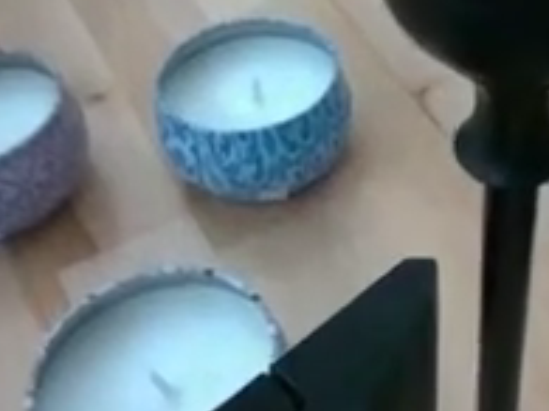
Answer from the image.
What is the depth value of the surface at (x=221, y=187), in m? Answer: Depth: 0.295 metres.
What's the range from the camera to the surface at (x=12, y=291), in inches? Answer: The camera is 11.7 inches from the surface at (x=12, y=291).
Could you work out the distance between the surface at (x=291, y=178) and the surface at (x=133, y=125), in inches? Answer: approx 3.0 inches
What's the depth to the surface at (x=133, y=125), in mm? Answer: Depth: 342 millimetres.
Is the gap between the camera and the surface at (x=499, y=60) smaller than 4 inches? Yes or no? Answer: yes
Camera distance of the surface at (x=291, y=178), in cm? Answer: Roughly 29.2 centimetres from the viewpoint.
